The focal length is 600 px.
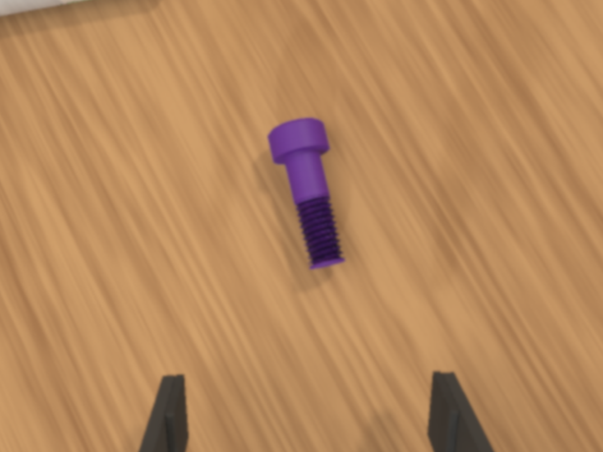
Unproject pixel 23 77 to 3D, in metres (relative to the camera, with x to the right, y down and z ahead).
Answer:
(-0.100, -0.053, 0.213)

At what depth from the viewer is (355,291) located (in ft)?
0.634

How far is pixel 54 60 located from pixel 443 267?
0.153 m

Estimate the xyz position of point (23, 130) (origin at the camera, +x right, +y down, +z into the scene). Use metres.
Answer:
(-0.099, -0.034, 0.211)

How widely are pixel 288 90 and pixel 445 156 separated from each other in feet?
0.185

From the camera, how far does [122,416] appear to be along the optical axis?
0.196m

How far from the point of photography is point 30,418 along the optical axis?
7.83 inches

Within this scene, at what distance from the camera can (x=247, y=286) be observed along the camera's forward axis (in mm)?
197

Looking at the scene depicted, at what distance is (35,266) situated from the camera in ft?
0.672

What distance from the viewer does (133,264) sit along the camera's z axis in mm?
201

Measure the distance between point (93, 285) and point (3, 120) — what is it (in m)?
0.069

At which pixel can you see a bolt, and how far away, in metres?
[308,185], 0.183 metres

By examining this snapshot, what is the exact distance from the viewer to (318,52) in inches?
8.02

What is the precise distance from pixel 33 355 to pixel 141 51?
111 millimetres

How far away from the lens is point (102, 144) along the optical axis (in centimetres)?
20.7
